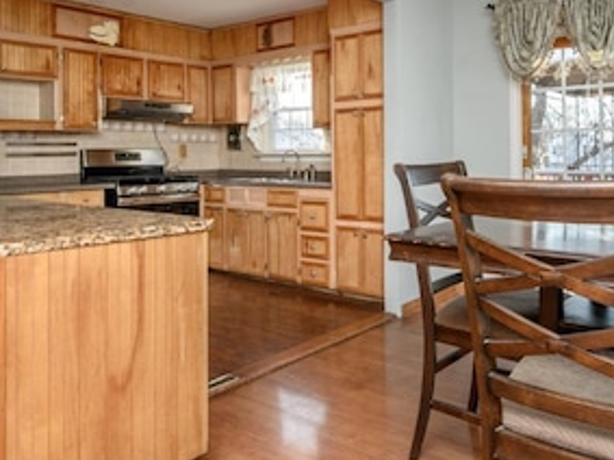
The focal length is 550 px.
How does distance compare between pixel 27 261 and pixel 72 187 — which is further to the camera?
pixel 72 187

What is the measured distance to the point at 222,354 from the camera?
11.2 feet

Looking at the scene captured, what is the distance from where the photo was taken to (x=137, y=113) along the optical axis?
5.33m

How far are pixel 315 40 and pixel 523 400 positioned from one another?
4192 mm

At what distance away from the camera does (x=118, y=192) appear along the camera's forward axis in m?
5.00

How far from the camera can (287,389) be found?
2.88m

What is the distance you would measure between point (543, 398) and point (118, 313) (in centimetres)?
129

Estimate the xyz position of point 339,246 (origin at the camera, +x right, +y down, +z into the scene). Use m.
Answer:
(0.30, 0.11, 4.39)

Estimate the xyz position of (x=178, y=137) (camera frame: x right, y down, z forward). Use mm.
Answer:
(-1235, -1002, 6110)

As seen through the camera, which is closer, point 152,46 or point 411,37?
point 411,37

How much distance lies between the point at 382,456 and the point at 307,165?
368 centimetres

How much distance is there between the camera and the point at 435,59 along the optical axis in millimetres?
3999

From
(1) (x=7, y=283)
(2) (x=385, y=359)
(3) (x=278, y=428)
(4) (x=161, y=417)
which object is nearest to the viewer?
(1) (x=7, y=283)

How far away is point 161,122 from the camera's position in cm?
568

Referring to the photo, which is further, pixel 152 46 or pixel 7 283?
pixel 152 46

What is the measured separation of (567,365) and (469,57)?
3.29 metres

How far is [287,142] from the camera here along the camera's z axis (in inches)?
226

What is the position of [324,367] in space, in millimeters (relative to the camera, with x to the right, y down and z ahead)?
(138, 704, 3105)

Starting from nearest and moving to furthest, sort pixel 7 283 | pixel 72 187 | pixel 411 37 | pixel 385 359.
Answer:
pixel 7 283 < pixel 385 359 < pixel 411 37 < pixel 72 187

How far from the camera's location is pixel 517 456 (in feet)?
4.15

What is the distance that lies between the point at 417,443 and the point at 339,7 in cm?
314

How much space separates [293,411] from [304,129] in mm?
3424

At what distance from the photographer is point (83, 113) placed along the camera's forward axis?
16.6 ft
